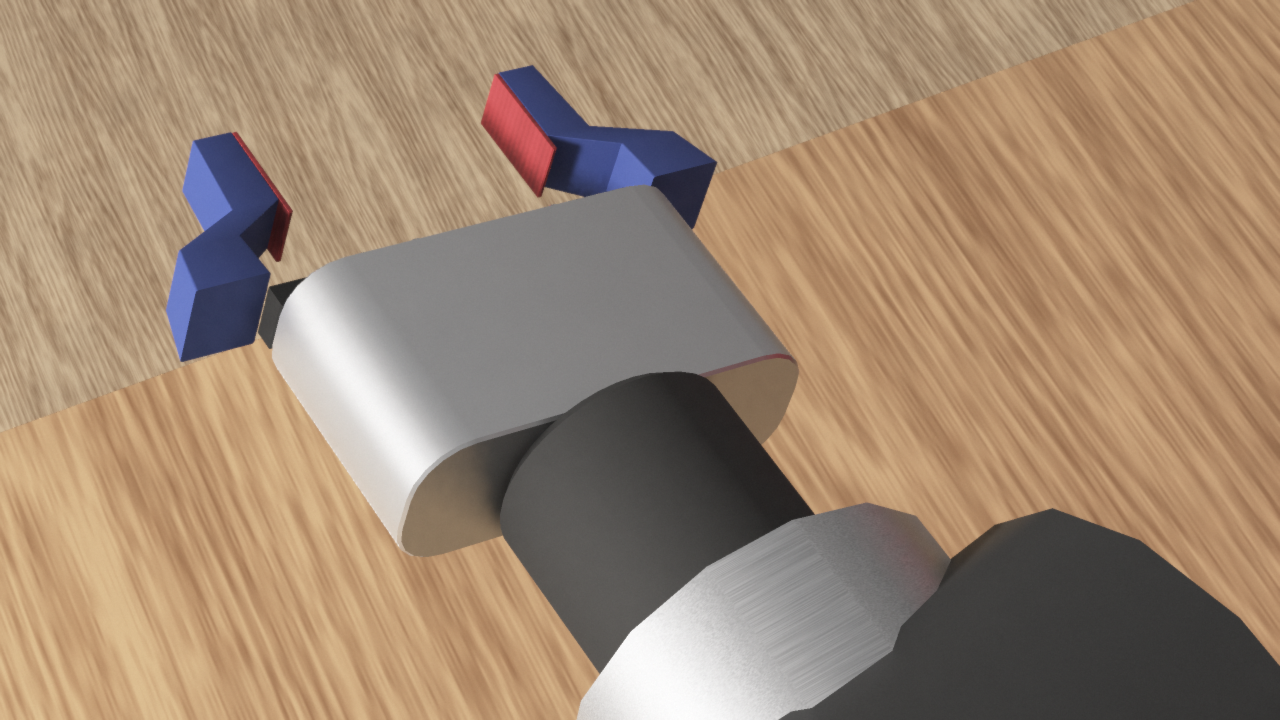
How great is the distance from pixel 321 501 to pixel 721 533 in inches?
20.58

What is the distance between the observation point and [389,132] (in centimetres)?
243.3

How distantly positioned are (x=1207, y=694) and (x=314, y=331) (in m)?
0.20

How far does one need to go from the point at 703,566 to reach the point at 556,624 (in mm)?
473

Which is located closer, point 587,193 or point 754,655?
point 754,655

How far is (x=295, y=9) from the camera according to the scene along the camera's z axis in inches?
99.41

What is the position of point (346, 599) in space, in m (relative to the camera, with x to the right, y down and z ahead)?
(-0.097, 0.079, 1.138)

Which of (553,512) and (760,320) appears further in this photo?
(760,320)

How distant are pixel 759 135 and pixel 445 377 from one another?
1.73 metres

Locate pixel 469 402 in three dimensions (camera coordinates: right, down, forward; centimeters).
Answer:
(-3.4, 0.8, 67.8)

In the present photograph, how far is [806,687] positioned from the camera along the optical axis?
0.62m

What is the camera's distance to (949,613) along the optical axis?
629mm

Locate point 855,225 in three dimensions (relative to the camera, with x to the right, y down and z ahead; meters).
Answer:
(0.077, -0.048, 1.230)

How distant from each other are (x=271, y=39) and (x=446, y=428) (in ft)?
6.12

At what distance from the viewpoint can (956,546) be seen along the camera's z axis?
113.2 cm

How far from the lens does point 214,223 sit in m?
0.72

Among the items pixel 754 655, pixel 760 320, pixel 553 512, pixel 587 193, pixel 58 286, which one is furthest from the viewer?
pixel 58 286

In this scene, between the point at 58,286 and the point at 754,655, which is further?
the point at 58,286

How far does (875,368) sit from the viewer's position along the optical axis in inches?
46.66

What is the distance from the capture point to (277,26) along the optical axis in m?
2.52

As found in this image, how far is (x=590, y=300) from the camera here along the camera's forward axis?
2.321 feet

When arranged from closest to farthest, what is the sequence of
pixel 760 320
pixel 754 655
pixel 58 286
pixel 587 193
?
pixel 754 655
pixel 760 320
pixel 587 193
pixel 58 286

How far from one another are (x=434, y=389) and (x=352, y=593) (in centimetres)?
46.9
